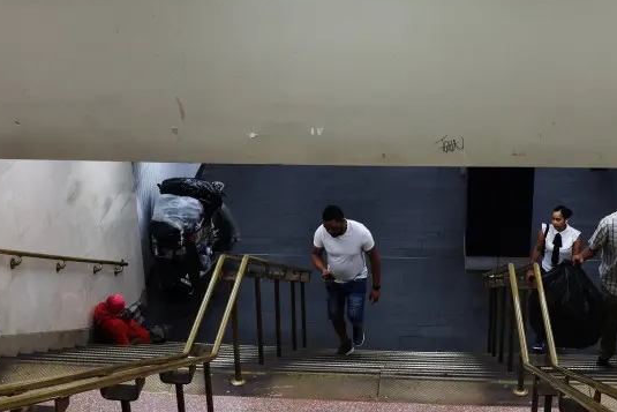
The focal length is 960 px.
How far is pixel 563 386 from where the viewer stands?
3.97 meters

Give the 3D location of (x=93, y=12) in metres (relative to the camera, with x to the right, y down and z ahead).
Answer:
(-1.08, -0.97, 4.73)

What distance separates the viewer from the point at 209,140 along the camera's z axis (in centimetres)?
504

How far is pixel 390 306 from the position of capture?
9548 millimetres

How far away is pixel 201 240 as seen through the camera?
1044 cm

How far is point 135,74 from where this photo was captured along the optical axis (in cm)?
489

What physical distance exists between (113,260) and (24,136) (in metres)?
4.69

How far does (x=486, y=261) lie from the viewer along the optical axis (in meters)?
10.2

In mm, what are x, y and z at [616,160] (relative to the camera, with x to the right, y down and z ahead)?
(1574, -233, 4897)

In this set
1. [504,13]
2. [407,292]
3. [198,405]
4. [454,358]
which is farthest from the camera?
[407,292]

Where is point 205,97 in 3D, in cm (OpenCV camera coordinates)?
(-53, -56, 493)

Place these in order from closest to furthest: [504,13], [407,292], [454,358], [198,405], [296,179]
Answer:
[504,13], [198,405], [454,358], [407,292], [296,179]

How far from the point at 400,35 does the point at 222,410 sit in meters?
2.82

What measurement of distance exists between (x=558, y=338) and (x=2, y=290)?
438cm

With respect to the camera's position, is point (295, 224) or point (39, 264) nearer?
point (39, 264)

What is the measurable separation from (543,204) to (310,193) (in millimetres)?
2764

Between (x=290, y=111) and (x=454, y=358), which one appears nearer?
(x=290, y=111)

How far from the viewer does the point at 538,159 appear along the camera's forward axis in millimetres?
4973

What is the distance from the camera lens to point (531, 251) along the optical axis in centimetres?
1036

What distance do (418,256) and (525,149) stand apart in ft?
18.1

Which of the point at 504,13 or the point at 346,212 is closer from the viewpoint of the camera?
the point at 504,13

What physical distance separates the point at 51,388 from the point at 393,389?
3773 millimetres

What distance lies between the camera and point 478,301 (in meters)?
9.63
